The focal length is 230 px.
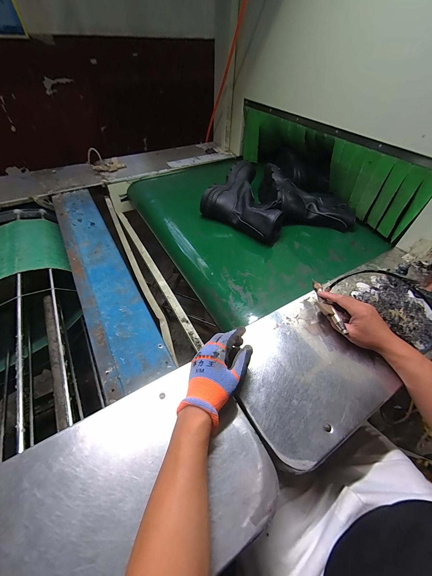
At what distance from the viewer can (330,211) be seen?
737mm

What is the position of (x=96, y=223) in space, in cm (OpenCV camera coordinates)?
(-38.2, -20.6, 72.9)

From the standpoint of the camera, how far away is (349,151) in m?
0.671

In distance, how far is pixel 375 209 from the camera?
693 mm

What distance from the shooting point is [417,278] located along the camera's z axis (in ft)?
1.922

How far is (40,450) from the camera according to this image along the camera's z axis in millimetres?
324

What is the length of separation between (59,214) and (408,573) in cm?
100.0

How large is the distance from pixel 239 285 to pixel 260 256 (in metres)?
0.189

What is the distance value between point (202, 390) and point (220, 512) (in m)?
0.144

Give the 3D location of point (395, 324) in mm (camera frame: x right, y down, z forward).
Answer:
(362, 73, 459)

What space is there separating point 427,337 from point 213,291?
0.449 metres

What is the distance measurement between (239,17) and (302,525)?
1485mm

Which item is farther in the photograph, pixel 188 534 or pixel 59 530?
pixel 59 530

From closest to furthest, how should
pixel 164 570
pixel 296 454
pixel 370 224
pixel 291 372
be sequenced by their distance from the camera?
pixel 164 570, pixel 296 454, pixel 291 372, pixel 370 224

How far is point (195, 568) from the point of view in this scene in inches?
8.83

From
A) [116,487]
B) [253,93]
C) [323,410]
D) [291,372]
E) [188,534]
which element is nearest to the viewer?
[188,534]

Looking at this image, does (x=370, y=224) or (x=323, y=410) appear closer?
(x=323, y=410)

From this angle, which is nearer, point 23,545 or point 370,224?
point 23,545

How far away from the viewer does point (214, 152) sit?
1152 mm

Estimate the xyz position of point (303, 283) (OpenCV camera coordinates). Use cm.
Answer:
(22.3, -1.1, 58.2)

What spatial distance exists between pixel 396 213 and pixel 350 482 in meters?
0.664

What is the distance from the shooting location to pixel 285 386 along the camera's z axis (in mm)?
391

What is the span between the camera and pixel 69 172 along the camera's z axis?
95.4 centimetres
